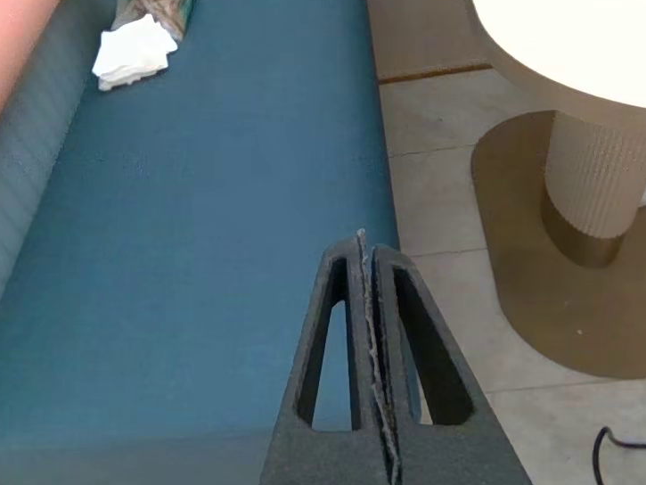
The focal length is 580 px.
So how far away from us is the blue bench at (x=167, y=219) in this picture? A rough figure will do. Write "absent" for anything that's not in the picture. Roughly 75 centimetres.
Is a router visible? Nope.
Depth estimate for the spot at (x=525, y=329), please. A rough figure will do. Maybe 105 centimetres.
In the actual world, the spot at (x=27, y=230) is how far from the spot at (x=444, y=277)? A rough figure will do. Straight line: 78 centimetres.
